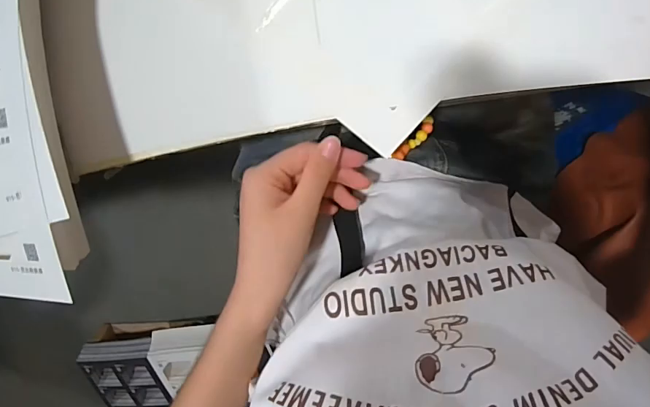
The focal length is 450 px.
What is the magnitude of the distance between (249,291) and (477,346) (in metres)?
0.16

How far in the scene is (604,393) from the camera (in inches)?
7.00

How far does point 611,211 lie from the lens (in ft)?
1.90

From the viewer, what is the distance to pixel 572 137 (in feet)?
2.52

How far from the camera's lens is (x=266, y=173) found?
0.989 ft

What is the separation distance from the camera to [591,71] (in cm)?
27.8

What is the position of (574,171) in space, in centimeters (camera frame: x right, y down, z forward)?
(40.7, -5.0, 65.1)

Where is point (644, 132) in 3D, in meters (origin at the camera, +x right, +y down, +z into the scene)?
(0.530, -0.116, 0.606)

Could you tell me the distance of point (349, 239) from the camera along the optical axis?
35.2 centimetres

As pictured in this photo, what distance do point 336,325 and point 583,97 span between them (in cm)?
82.9

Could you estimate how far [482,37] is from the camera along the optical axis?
271mm

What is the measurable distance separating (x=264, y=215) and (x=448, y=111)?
204 mm

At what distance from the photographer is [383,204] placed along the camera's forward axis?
1.161 feet

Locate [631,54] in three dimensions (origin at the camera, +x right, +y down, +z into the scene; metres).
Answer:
(0.231, -0.115, 0.270)

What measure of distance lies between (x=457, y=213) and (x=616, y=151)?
0.47m

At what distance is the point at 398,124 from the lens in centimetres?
30.3
